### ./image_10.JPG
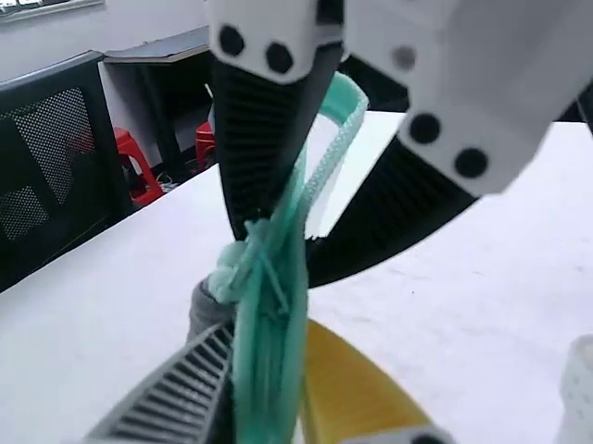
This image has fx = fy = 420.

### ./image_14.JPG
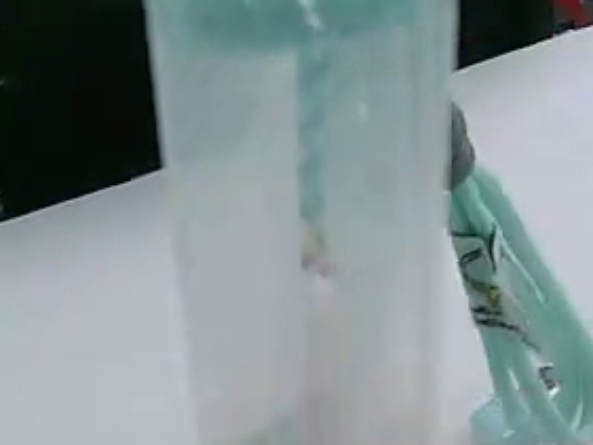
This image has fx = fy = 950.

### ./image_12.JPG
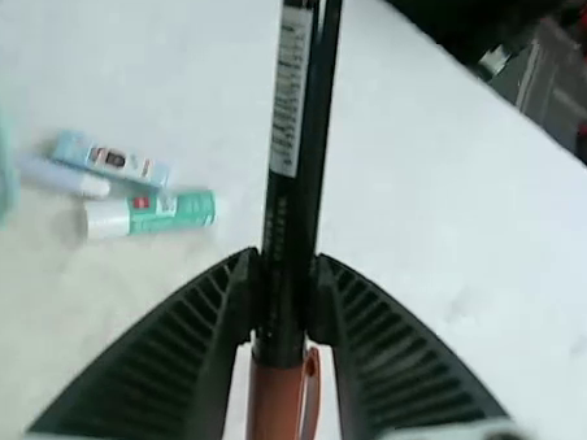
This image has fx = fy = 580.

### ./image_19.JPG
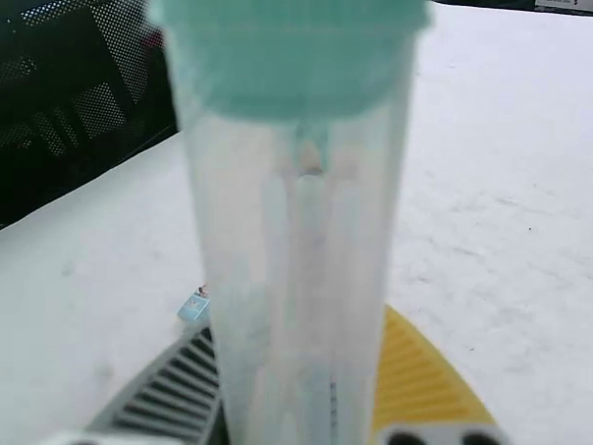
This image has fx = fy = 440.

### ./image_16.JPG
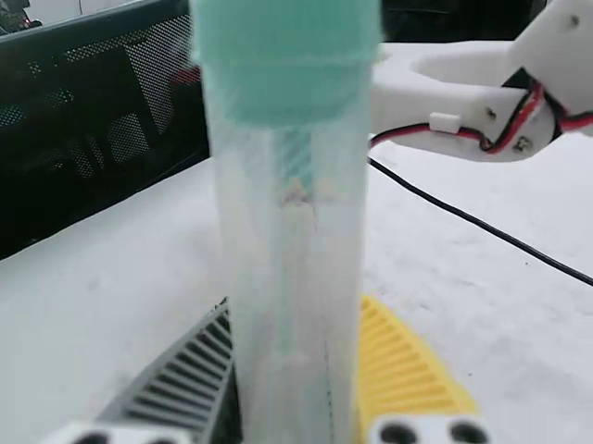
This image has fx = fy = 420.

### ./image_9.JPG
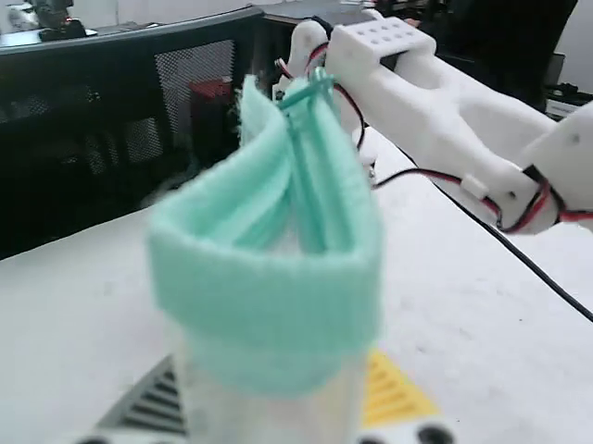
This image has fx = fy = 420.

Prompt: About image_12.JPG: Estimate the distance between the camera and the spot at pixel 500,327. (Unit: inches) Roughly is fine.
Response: 17 inches

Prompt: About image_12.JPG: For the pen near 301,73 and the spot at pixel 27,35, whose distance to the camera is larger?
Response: the spot at pixel 27,35

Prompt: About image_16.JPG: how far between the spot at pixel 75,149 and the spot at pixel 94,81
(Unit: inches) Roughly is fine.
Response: 4 inches

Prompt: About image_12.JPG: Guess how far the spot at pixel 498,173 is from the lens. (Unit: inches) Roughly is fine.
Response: 19 inches

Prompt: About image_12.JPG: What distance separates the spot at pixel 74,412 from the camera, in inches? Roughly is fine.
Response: 4 inches

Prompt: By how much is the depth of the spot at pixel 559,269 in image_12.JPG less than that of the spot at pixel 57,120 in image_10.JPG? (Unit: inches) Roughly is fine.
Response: 5 inches

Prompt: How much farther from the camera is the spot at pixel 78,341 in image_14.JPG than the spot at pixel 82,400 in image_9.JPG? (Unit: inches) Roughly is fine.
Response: 6 inches

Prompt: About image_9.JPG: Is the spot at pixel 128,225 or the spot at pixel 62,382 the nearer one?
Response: the spot at pixel 62,382

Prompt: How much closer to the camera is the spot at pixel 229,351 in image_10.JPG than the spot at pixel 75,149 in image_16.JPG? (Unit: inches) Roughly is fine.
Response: 18 inches

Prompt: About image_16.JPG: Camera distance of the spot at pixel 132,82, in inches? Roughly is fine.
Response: 22 inches

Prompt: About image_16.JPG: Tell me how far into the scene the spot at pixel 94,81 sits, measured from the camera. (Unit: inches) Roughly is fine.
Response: 21 inches

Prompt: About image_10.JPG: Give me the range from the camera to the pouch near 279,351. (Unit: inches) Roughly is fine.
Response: 4 inches

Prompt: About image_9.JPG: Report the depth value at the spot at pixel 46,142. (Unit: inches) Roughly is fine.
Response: 20 inches

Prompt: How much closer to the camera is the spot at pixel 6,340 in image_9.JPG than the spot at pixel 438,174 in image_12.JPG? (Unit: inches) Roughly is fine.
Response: 5 inches

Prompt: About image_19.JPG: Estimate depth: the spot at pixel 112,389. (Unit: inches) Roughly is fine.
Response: 11 inches

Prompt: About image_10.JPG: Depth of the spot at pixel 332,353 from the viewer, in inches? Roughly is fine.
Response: 4 inches

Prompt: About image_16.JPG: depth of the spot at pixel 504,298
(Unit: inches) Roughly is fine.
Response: 11 inches

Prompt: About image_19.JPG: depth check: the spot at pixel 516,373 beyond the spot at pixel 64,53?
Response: no

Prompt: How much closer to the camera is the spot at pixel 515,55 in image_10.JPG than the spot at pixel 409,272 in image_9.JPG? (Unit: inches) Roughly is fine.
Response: 12 inches

